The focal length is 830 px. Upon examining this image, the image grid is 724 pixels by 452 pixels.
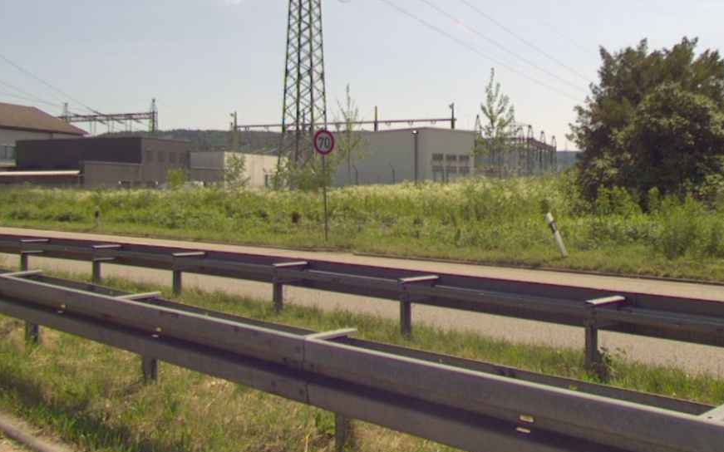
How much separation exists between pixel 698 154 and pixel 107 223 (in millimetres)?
24947

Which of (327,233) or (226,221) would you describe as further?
(226,221)

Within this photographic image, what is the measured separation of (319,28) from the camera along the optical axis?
61.7 metres

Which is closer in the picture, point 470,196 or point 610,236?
point 610,236

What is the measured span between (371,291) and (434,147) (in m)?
30.7

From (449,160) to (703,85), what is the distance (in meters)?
13.8

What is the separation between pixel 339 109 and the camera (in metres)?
33.8

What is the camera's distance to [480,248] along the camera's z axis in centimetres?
2036

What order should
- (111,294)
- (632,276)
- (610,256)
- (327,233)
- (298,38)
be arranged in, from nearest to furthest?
(111,294) < (632,276) < (610,256) < (327,233) < (298,38)

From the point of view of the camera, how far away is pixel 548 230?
21.0 metres

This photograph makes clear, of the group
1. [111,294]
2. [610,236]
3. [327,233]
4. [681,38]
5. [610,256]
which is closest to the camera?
[111,294]

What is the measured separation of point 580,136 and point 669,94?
4.11 metres

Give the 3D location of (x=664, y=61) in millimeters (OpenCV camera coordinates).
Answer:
(11315, -5999, 30172)

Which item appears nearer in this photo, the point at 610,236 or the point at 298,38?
the point at 610,236

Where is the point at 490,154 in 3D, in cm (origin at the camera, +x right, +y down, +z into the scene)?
(507, -276, 3219)

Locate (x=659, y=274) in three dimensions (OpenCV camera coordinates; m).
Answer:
(5.79, 0.91, 15.96)

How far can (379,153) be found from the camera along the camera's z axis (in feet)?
133

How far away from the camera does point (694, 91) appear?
2661cm

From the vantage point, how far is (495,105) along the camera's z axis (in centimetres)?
3205

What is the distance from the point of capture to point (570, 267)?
17.4 metres

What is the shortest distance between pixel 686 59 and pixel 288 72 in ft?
118

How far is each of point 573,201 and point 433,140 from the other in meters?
13.0

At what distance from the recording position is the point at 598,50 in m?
30.4
